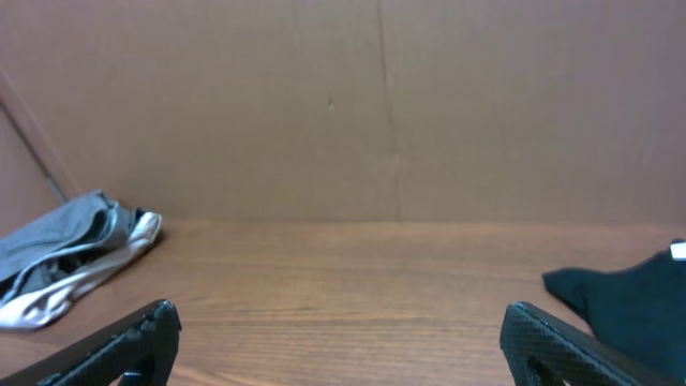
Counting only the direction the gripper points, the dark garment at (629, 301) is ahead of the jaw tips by 22.8 centimeters.
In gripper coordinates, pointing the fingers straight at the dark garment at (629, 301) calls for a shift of 32.0 centimeters to the right and 19.9 centimeters down.
